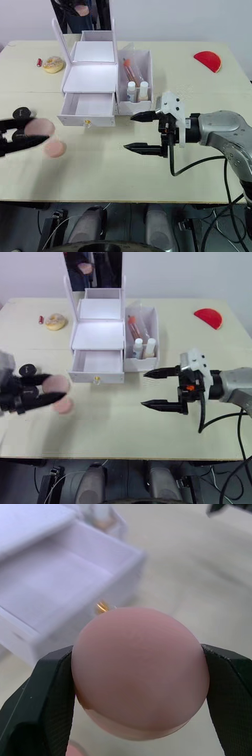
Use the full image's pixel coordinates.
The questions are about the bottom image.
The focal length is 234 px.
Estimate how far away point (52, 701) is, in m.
0.067
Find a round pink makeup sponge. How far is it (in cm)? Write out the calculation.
Pixel: (140, 671)
Opposite edges: (129, 607), (152, 739)
Apparent span = √((152 − 129)² + (739 − 607)²) = 134 px
Physical span ≈ 5.1 cm
Distance = focal length × physical span / apparent span = 234 × 5.1 / 134 = 8.9 cm
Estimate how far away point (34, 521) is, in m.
0.222
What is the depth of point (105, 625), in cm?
9.3
